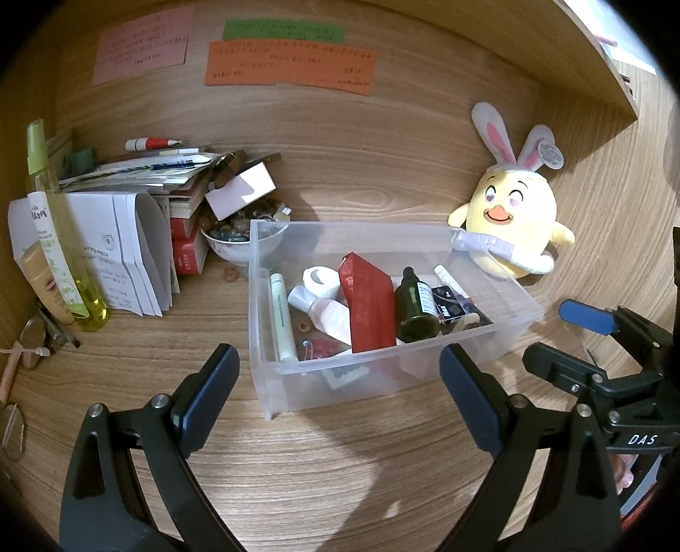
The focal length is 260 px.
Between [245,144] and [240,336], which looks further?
[245,144]

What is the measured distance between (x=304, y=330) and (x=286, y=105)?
0.265 m

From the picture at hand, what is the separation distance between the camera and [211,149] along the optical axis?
27.8cm

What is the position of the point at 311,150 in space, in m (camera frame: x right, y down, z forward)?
(-0.036, -0.163, 0.316)

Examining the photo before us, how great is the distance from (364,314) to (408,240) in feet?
0.417

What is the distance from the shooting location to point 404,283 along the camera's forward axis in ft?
0.874

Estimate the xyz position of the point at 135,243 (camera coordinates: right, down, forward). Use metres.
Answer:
(-0.165, -0.025, 0.164)

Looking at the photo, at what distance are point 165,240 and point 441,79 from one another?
0.408 metres

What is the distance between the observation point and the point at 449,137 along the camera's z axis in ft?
1.112

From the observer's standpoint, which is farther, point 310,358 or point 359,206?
point 359,206

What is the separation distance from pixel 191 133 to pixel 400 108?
0.277m

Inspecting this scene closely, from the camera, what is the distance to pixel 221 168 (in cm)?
23.9

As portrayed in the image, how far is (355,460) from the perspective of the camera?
0.503 ft

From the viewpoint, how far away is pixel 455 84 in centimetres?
28.3

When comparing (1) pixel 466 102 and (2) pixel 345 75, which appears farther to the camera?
(1) pixel 466 102

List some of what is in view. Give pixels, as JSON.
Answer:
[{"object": "clear bin", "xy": [383, 374]}, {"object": "spray bottle", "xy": [64, 238]}]

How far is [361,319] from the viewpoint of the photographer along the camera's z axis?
213 millimetres

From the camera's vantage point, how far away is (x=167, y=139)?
0.237 metres
